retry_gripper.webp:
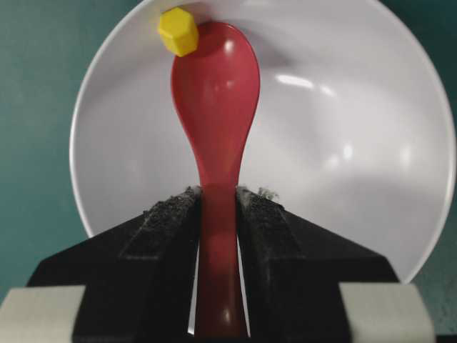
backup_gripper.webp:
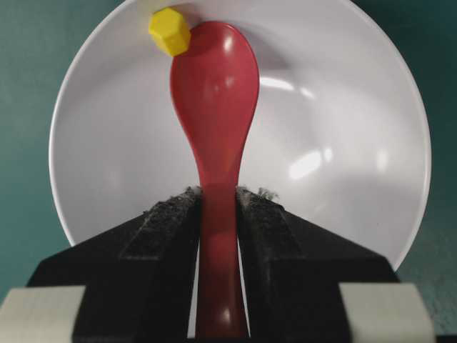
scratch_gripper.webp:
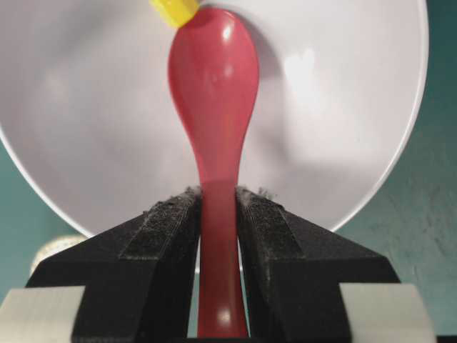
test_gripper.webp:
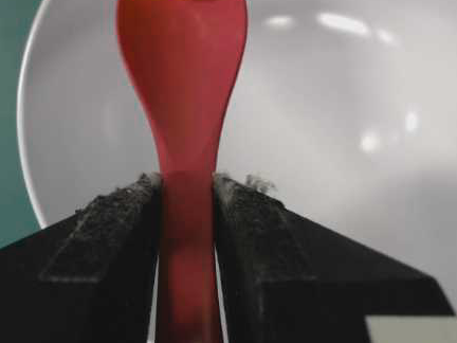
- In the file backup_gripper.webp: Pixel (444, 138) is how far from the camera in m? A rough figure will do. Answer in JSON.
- {"answer_m": 0.23}
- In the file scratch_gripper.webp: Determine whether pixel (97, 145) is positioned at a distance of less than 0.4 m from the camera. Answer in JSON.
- {"answer": true}
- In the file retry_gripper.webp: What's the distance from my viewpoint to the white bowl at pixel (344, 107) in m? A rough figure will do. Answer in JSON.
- {"answer_m": 0.22}
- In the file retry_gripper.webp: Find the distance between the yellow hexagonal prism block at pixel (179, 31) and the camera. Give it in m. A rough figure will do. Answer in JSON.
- {"answer_m": 0.17}
